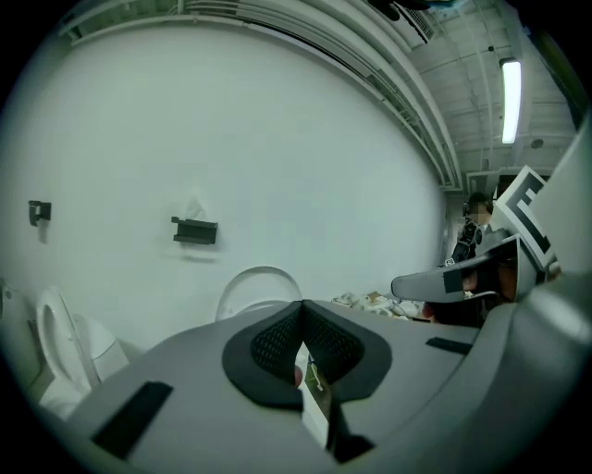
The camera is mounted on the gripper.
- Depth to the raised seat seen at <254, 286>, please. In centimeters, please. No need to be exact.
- approximately 50 cm
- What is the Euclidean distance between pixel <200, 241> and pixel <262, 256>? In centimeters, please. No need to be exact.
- approximately 28 cm
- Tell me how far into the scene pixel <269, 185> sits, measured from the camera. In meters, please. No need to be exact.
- approximately 0.64 m
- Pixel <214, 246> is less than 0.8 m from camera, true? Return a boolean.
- true
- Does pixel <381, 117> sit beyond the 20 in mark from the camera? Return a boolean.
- true
